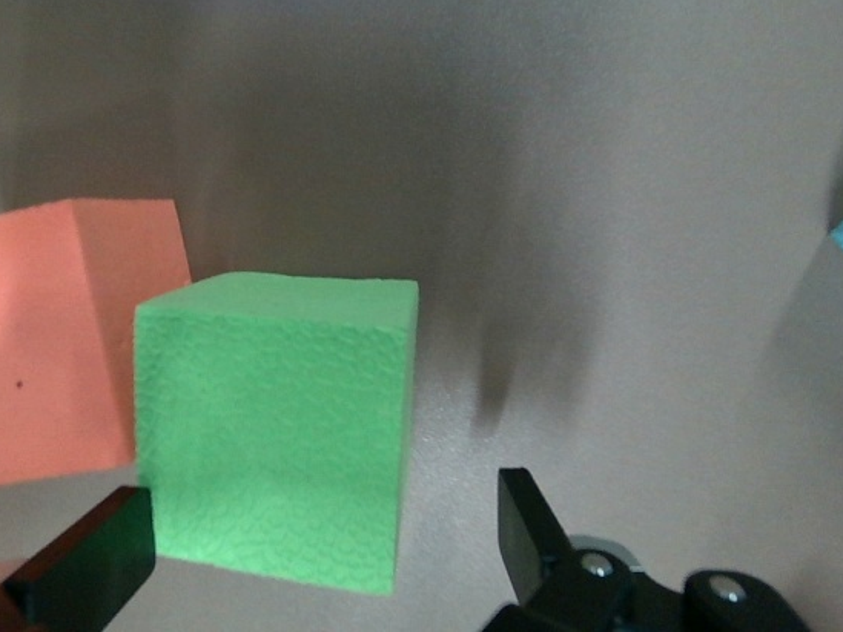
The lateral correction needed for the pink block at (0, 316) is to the left.
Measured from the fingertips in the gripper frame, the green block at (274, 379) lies 1 centimeter left, 4 centimeters up and 3 centimeters back.
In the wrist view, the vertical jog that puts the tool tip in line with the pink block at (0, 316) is 5 centimeters up.
